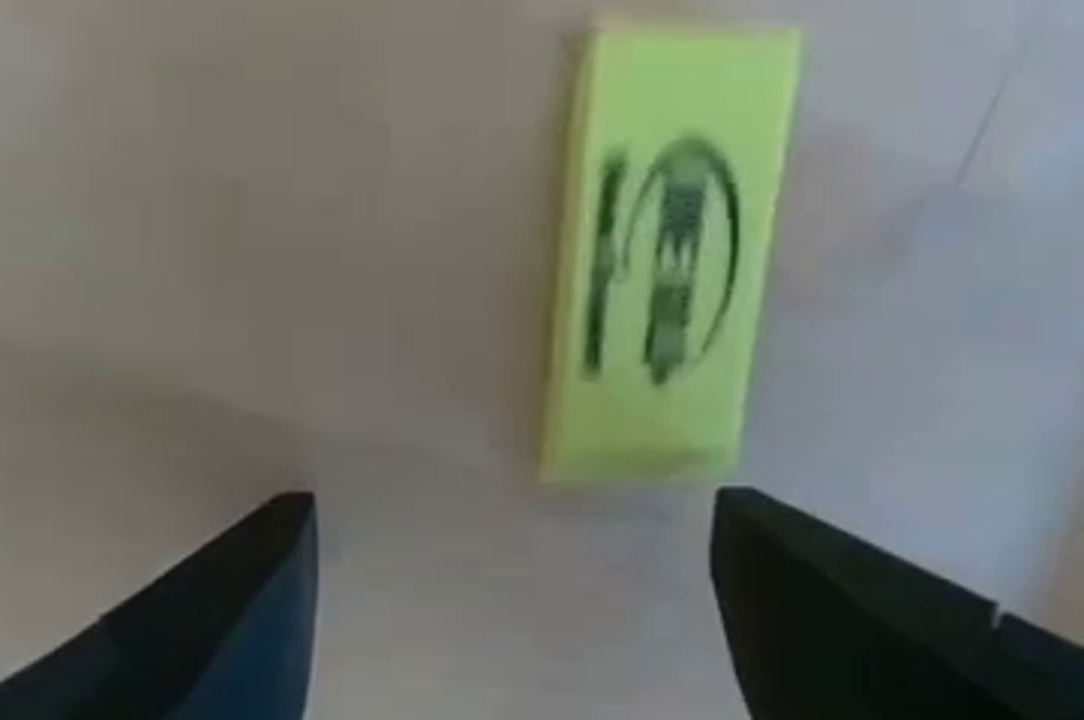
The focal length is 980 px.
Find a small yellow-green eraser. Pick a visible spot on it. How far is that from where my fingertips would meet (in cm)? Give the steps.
Where the fingertips would meet: at (524, 545), depth ≈ 10.9 cm
Small yellow-green eraser: at (683, 109), depth ≈ 9.8 cm
Ahead = object depth - fingertip depth = 9.8 - 10.9 = -1.1 cm
Right of the fingertips ≈ 1.5 cm
Down from the fingertips ≈ -4.5 cm
Straight-line distance = √(ahead² + right² + down²) = √((-1.1)² + 1.5² + (-4.5)²) = 4.9 cm
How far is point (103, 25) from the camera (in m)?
0.092
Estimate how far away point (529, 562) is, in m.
0.118
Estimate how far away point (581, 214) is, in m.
0.100
